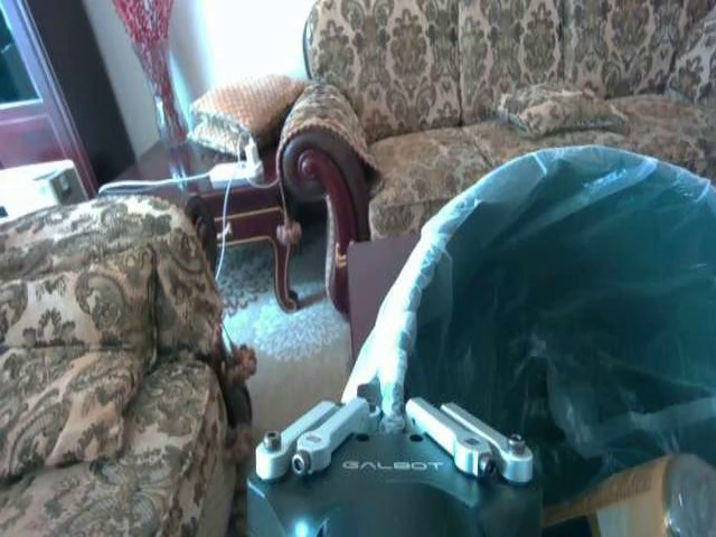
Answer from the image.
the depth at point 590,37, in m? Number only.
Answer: 1.805
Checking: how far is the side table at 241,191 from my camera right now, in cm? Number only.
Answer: 145.5
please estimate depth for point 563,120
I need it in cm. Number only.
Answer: 150.8
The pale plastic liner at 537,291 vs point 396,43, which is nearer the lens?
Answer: pale plastic liner at 537,291
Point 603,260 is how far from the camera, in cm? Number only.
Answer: 24.8
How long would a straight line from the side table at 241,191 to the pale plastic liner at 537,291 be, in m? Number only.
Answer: 1.359
